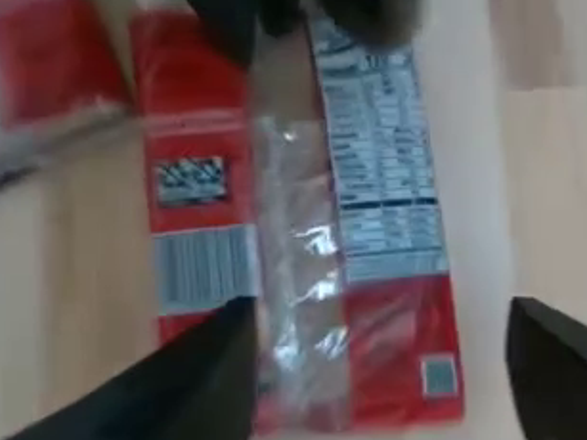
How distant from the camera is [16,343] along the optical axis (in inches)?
8.05

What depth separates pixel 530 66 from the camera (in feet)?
0.711

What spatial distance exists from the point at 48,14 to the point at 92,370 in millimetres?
124

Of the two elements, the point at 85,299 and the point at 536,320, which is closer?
the point at 536,320

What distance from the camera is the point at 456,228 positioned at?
0.209m

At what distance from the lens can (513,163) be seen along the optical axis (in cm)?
21.2

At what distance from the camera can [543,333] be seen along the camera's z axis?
87mm

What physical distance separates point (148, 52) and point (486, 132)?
0.117 m

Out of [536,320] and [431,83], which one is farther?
[431,83]

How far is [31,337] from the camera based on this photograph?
0.672ft

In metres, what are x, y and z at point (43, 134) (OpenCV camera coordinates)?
(-0.085, -0.029, 0.215)

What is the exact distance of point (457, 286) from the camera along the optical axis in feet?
0.676

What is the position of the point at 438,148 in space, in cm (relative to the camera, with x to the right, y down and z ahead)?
(5.1, -2.5, 21.3)

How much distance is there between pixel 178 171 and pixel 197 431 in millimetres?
129

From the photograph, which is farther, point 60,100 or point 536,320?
point 60,100

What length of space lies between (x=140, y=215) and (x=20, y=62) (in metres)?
0.069

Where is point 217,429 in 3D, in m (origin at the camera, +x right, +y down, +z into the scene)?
(-0.010, 0.027, 0.079)

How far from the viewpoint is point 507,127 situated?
21.4cm

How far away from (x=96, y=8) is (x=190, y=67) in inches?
2.12

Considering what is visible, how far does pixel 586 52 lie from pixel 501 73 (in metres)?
0.032

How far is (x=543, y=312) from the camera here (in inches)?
3.82
